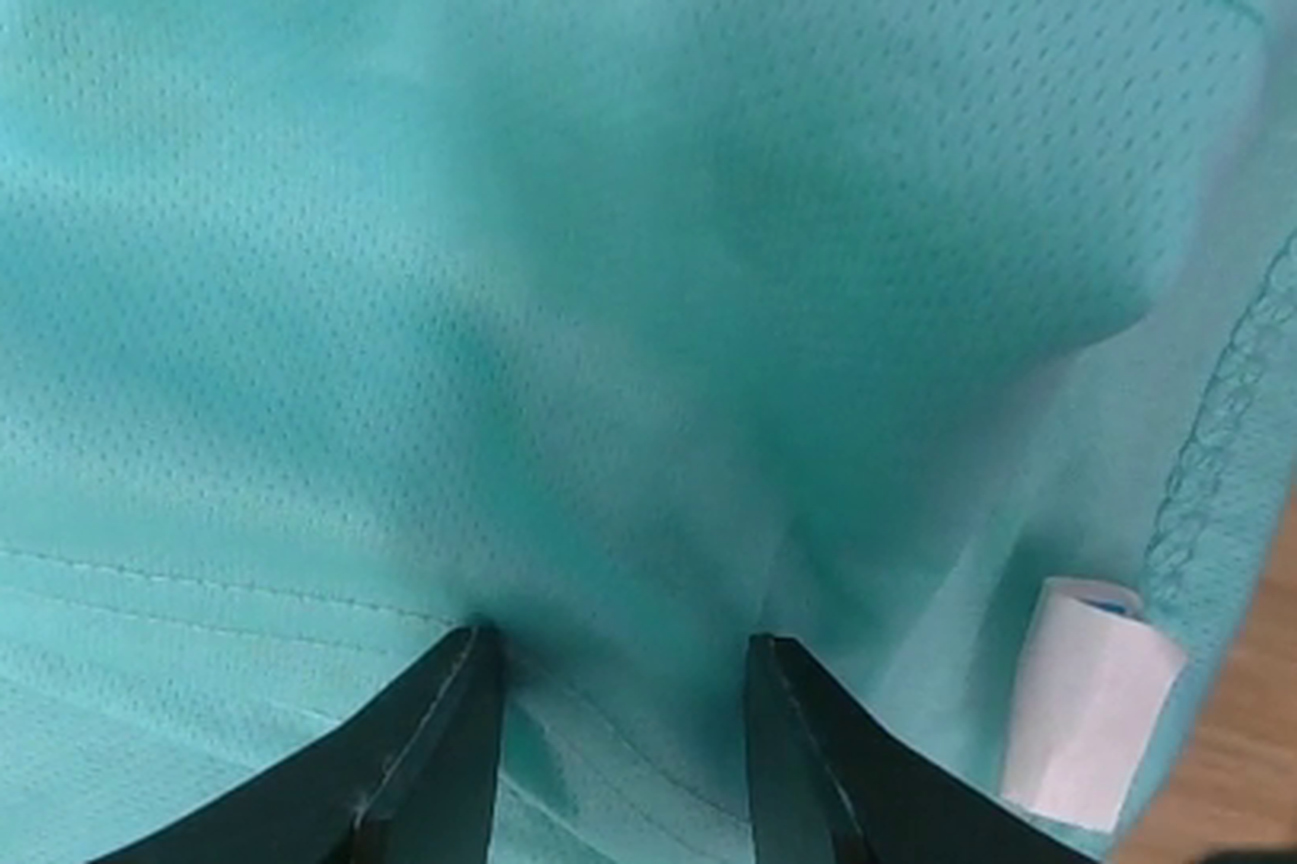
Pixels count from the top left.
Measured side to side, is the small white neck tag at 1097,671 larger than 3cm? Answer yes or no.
No

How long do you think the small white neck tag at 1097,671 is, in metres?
Around 0.027m long.

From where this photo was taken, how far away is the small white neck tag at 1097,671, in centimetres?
It's about 14.0cm away.

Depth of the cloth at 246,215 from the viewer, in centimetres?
Somewhere near 13.9cm.

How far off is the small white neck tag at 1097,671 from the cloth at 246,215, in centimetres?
I get 10.8cm.

